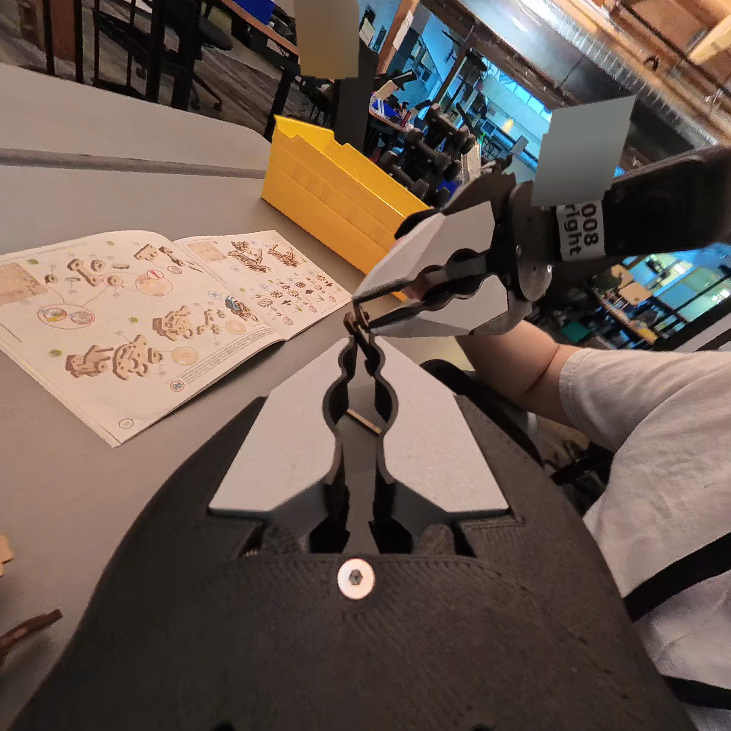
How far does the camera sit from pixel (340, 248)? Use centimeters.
46.4 centimeters, roughly.

